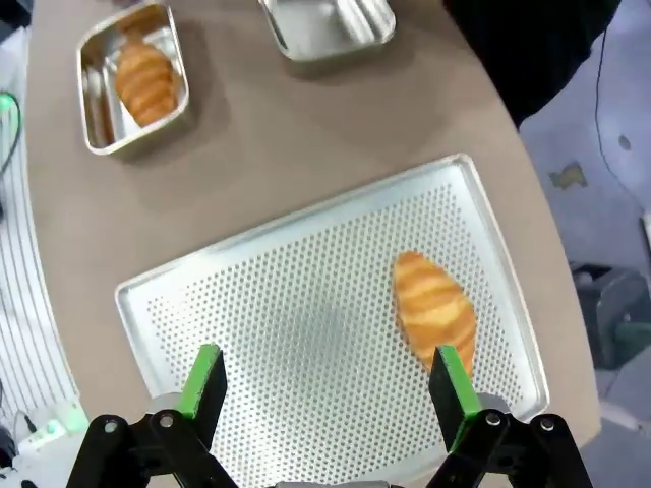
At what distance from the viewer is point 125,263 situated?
0.36 meters

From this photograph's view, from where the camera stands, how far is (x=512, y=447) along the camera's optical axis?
0.261ft

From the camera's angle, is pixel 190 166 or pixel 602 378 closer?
pixel 190 166

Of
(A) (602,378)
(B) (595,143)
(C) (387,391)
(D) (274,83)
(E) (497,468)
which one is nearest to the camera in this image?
(E) (497,468)

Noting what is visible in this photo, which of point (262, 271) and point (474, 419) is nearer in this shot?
point (474, 419)

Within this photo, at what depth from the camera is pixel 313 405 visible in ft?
1.15

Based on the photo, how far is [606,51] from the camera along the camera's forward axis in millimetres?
1369

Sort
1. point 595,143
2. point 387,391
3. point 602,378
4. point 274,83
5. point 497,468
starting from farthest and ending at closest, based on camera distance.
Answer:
point 595,143
point 602,378
point 274,83
point 387,391
point 497,468

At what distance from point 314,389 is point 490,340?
193mm

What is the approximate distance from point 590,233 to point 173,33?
5.323 ft

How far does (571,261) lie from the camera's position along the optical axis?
1275 millimetres

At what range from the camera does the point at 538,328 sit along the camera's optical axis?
0.36 metres

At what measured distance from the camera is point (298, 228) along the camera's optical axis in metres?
0.37

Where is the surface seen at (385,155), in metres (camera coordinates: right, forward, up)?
(0.062, 0.376, 0.102)

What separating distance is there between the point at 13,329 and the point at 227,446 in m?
0.49

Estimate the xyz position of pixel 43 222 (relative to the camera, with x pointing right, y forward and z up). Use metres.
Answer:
(-0.359, 0.367, 0.037)

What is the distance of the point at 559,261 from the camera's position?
36.9 cm

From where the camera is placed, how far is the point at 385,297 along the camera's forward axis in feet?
1.19

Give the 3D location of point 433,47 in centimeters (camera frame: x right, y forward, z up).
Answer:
(13.1, 38.8, 24.9)

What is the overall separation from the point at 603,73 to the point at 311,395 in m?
2.07

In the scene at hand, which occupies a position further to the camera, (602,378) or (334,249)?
(602,378)

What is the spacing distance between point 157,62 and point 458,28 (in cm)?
37.1

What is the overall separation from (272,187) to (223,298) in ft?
0.41
